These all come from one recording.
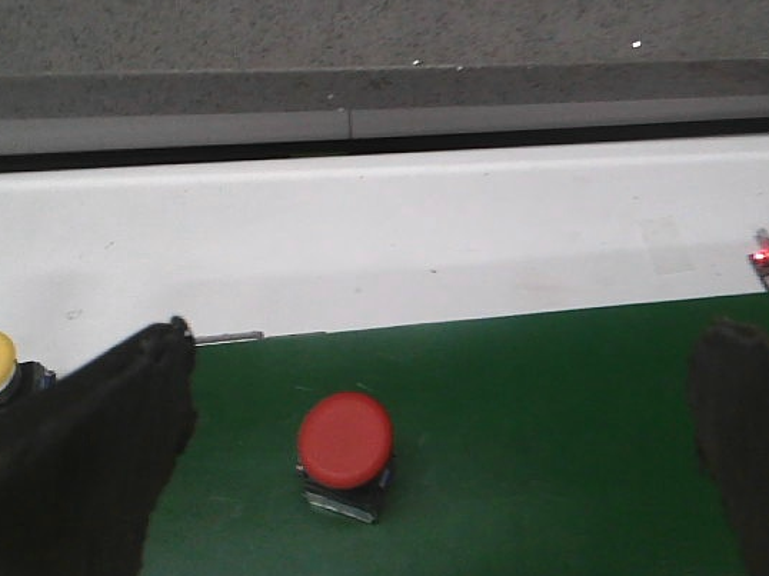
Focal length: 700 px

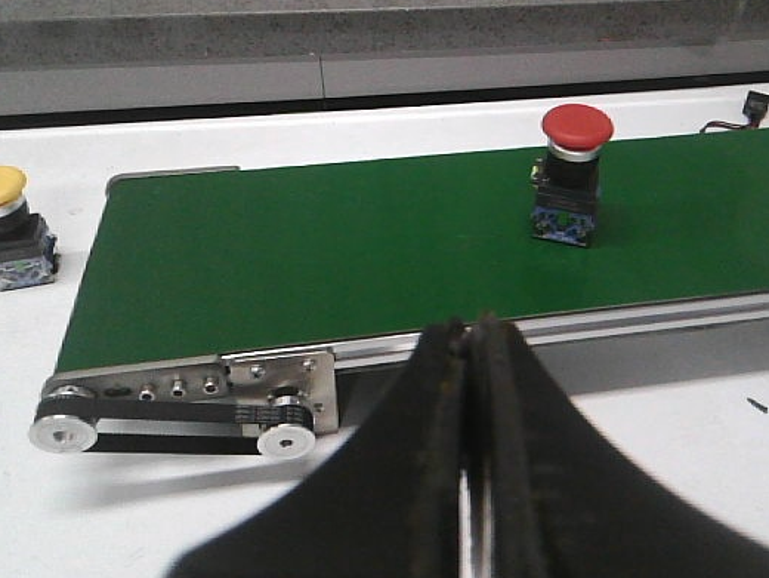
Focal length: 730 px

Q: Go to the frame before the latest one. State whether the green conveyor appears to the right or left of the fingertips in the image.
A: right
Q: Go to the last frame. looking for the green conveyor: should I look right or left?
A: left
